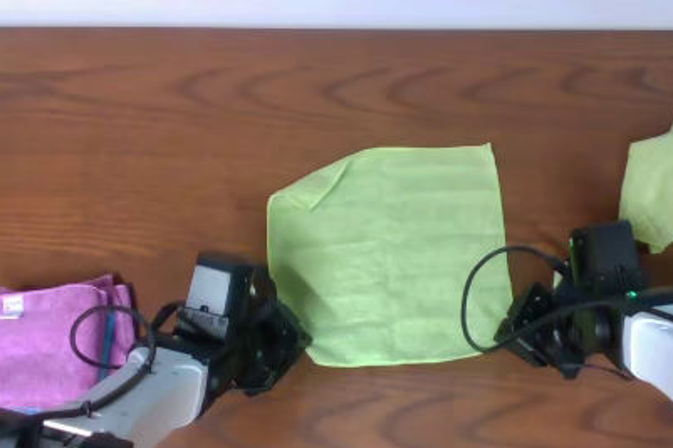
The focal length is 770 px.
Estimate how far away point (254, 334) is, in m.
0.791
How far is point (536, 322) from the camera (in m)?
0.815
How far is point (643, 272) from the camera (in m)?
0.718
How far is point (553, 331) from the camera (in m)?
0.790
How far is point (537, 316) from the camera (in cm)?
81.7
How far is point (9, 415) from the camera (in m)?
0.471
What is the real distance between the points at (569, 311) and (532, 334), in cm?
5.2
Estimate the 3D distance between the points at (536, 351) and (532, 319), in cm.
3.5
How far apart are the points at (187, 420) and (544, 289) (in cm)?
40.4
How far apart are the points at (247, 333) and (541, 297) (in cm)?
31.3
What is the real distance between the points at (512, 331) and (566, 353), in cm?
5.9
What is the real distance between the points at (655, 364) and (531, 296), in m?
0.224
